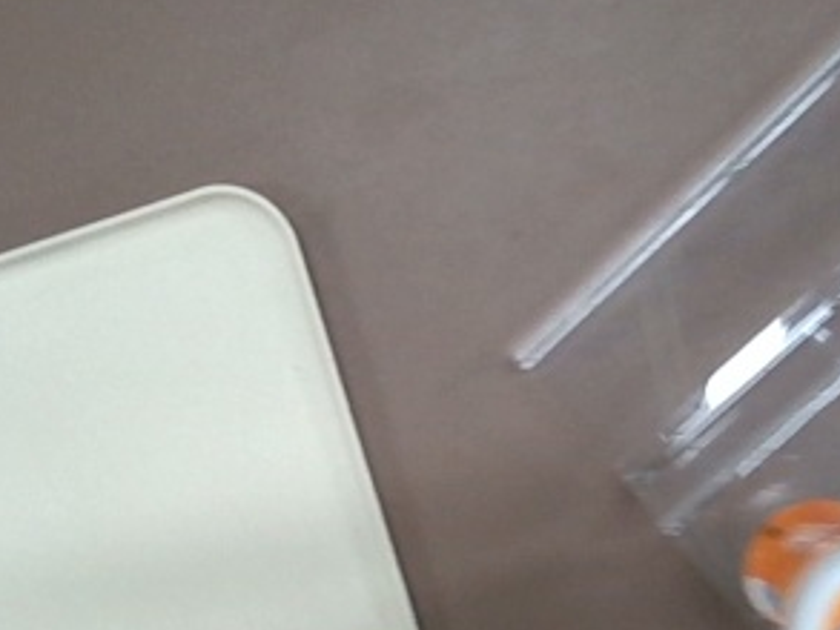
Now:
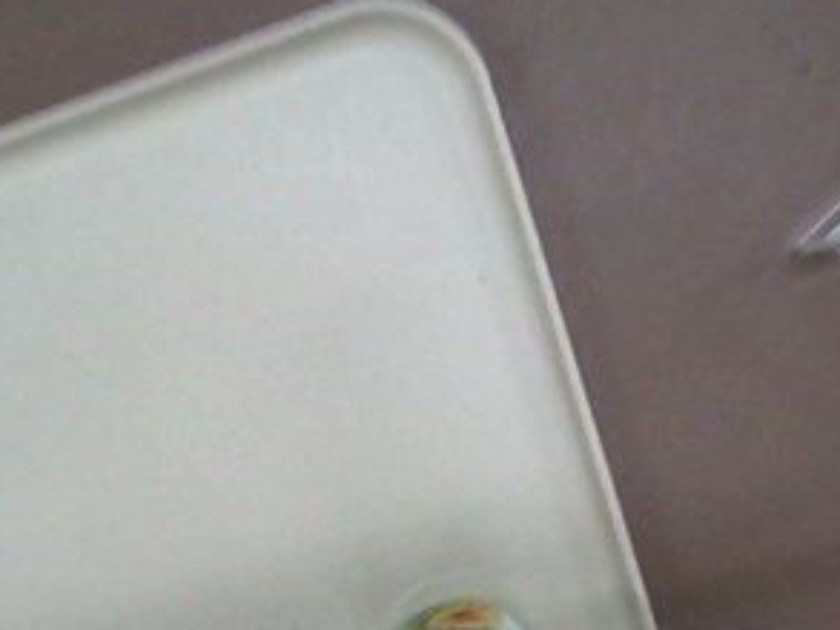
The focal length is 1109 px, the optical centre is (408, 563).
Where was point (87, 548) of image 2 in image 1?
[33, 541]
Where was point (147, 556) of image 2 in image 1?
[74, 548]
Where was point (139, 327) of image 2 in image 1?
[67, 395]
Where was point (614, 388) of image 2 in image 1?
[387, 446]
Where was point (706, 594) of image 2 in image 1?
[450, 587]
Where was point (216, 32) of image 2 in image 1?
[118, 199]
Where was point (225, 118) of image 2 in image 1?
[124, 258]
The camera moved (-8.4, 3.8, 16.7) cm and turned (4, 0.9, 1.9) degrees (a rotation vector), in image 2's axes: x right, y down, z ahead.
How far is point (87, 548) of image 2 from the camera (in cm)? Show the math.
In image 1: (33, 541)
Lens distortion: small
Corrected for the turn = (33, 541) rotated by (-4, -0.9, -1.9) degrees = (14, 631)
Parallax in y = 631 − 548 = 83 px
Pixels from centre = 631 − 563 = 68 px
Depth = (focal length × move down − pixels from centre × move ahead) / parallax = (1109 × 3.8 − 68 × 16.7) / 83 = (4214.2 − 1135.6) / 83 = 3078.6 / 83 = 37.1 cm
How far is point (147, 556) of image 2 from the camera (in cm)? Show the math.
In image 1: (74, 548)
Lens distortion: small
Corrected for the turn = (74, 548) rotated by (-4, -0.9, -1.9) degrees = (55, 637)
Parallax in x = 55 − 147 = -92 px
Pixels from centre = 55 − 408 = -353 px
Depth = (focal length × move right − pixels from centre × move ahead) / parallax = (1109 × (-8.4) − (-353) × 16.7) / (-92) = (-9315.6 − (-5895.1)) / (-92) = -3420.5 / (-92) = 37.2 cm
